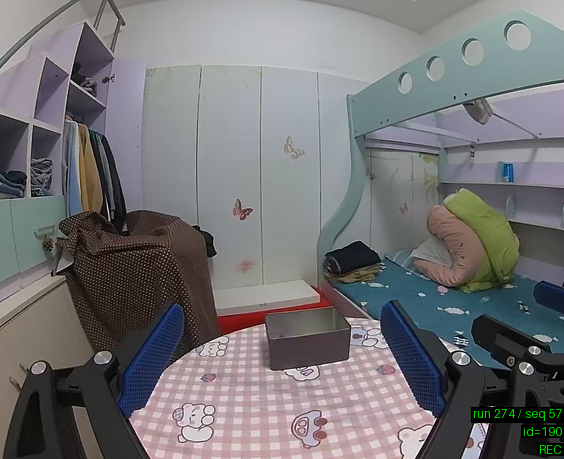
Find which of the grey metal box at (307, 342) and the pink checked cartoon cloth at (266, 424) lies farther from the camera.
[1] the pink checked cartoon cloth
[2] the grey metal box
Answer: [2]
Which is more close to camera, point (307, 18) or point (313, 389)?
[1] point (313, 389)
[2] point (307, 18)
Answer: [1]
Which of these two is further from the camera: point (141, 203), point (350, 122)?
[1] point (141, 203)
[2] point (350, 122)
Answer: [2]
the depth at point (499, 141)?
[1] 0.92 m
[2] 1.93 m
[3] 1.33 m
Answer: [3]
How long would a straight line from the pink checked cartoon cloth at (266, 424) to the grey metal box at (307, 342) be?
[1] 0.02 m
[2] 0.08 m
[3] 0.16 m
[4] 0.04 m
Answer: [3]
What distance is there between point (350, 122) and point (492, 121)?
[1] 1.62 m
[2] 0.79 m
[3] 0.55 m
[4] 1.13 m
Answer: [4]
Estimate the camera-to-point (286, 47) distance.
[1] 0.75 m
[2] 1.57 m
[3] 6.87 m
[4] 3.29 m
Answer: [2]
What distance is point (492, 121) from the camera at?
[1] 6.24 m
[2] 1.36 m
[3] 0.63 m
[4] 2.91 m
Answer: [2]
